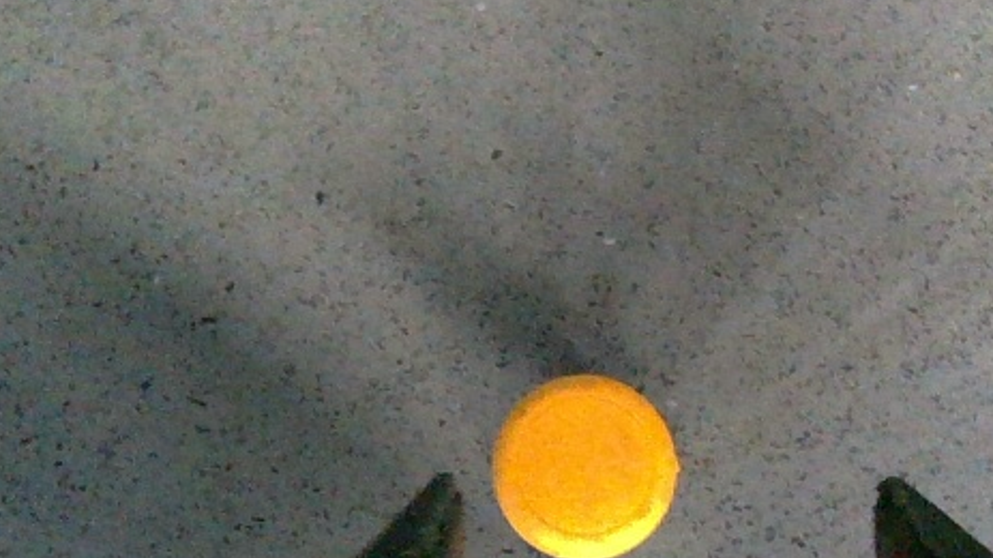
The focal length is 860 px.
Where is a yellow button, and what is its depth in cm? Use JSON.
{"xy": [586, 462], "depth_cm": 17.8}
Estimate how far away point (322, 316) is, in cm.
26.1
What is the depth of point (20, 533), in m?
0.238
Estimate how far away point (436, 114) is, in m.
0.283
